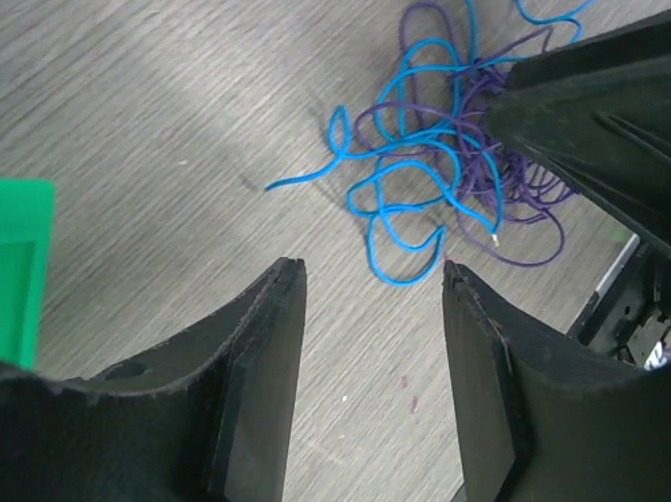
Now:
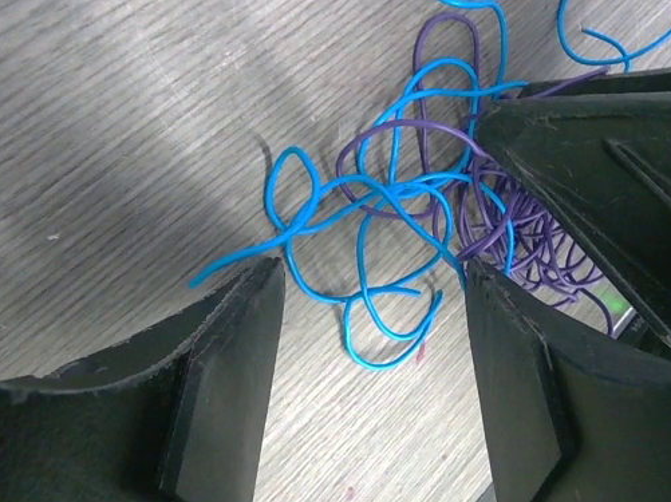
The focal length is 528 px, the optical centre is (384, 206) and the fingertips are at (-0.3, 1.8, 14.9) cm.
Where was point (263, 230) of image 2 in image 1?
[315, 160]
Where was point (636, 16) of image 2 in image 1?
out of view
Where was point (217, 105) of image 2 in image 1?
[276, 71]
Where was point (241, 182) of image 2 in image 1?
[297, 124]
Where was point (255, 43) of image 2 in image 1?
[296, 28]
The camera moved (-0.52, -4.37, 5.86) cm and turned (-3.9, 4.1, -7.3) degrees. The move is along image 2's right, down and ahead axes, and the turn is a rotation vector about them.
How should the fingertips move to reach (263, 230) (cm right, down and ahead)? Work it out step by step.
Match in image 1: (315, 160)
Lens distortion: small
With the camera's turn undone = (315, 160) rotated by (3.9, -4.1, 7.3) degrees = (284, 112)
Disparity in y = 112 - 230 = -118 px
Pixels from centre = 112 - 206 = -94 px
Depth = (focal length * move down - pixels from centre * move ahead) / disparity = (528 * (-4.37) - (-94) * 5.86) / (-118) = (-2307.36 - (-550.84)) / (-118) = -1756.52 / (-118) = 14.9 cm
Right of the camera = (x - centre x) * depth / focal length = (263 - 384) * 14.9 / 528 = -3.4 cm
Down from the camera = (y - centre y) * depth / focal length = (230 - 206) * 14.9 / 528 = 0.7 cm
Offset = (right, down, depth) - fingertips = (-3.4, 0.7, 14.9) - (-0.3, 1.8, 14.9) = (-3.1, -1.1, 0.0) cm
Between the fingers? maybe
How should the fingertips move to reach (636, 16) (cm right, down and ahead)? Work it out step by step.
Match in image 1: out of view, so can't triangulate
Depth ~ 23.1 cm
Right of the camera ~ 11.2 cm
Down from the camera ~ -8.4 cm
Offset = (right, down, depth) - fingertips = (11.2, -8.4, 23.1) - (-0.3, 1.8, 14.9) = (11.5, -10.2, 8.2) cm
Between the fingers? no
